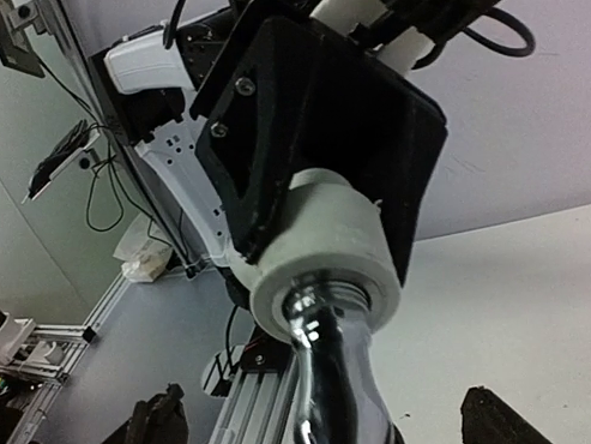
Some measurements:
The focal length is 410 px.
For the surface at (236, 246) versus the surface at (100, 120), the deeper object is the surface at (100, 120).
The surface at (445, 247) and the surface at (100, 120) are 64 centimeters apart.
Of the surface at (445, 247) and the surface at (335, 253), the camera is farther from the surface at (445, 247).
Looking through the camera, the surface at (74, 71) is about 64 centimeters away.
Between the surface at (48, 65) and the surface at (510, 72), the one more in the foreground is the surface at (510, 72).
Between the surface at (74, 71) and the surface at (48, 65), the distance is 24 centimeters.
A straight line from the surface at (335, 253) to the surface at (510, 72) would be 55 centimeters long.
